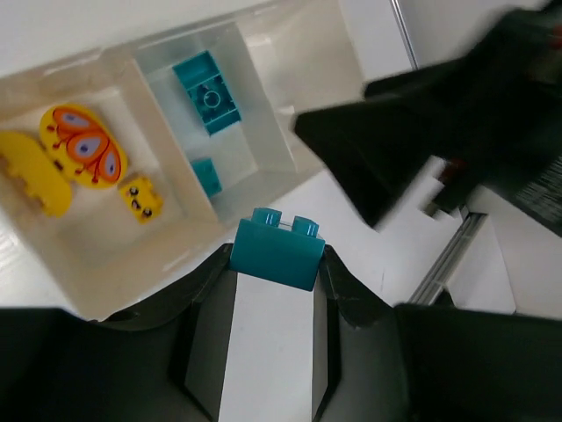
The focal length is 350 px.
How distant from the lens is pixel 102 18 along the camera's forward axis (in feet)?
0.88

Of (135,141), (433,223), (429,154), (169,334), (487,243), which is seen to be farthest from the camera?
(487,243)

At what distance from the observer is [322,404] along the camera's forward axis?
7.9 centimetres

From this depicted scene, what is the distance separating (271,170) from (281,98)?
0.09 meters

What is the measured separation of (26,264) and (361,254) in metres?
0.37

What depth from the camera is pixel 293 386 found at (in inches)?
16.25

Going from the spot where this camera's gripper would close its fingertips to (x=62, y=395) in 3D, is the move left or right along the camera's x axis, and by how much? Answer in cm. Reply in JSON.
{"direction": "left", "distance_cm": 2.0}

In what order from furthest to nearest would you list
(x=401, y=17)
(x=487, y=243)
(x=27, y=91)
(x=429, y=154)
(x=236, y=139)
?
(x=487, y=243)
(x=401, y=17)
(x=236, y=139)
(x=27, y=91)
(x=429, y=154)

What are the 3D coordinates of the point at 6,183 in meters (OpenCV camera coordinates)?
(-0.167, -0.019, 0.207)

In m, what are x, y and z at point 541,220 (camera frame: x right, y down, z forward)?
(0.118, 0.003, 0.155)

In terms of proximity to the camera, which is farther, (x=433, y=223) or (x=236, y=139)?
(x=433, y=223)

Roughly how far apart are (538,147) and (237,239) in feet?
0.41

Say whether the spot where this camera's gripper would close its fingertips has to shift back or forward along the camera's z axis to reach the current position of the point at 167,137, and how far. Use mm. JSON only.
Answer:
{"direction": "forward", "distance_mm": 100}

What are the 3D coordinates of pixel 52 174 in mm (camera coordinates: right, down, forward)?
(-154, -27, 229)

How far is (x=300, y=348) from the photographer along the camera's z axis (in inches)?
16.33

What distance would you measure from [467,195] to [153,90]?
0.26 m

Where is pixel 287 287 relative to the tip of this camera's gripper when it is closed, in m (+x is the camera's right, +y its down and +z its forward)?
(0.014, 0.068, 0.247)

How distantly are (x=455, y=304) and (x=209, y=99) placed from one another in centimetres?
55.0

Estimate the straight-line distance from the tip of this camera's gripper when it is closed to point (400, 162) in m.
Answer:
0.07

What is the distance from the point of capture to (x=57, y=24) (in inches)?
9.91

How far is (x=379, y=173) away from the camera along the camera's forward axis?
0.538 ft

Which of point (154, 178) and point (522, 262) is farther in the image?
point (522, 262)

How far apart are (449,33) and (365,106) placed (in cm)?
44.7

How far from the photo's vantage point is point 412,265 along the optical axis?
0.54 meters

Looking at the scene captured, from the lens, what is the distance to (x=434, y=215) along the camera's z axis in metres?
0.18

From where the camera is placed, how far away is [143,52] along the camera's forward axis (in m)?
0.23

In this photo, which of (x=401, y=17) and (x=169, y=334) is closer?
(x=169, y=334)
